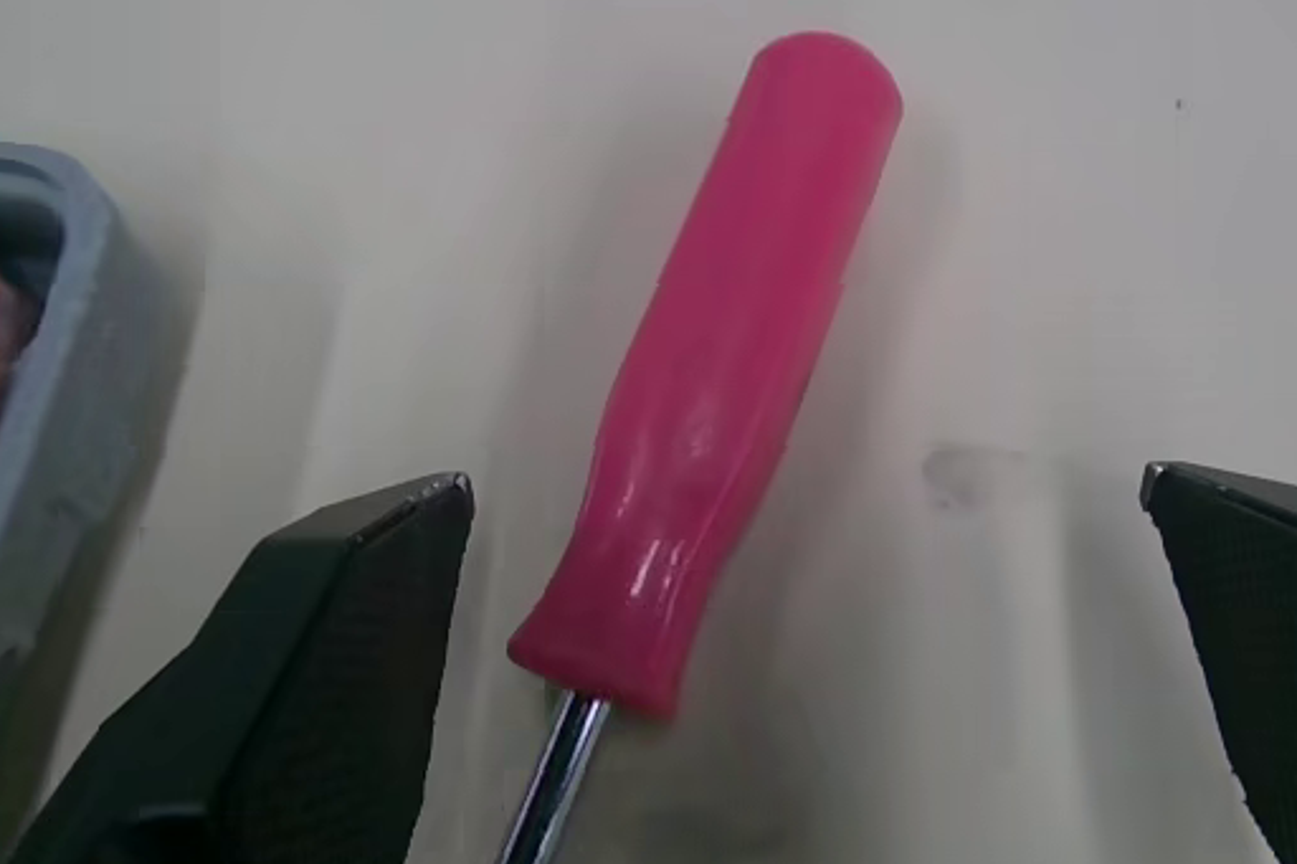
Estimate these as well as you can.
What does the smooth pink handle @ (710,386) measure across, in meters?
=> around 0.020 m
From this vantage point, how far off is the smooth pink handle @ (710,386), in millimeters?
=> around 113 mm
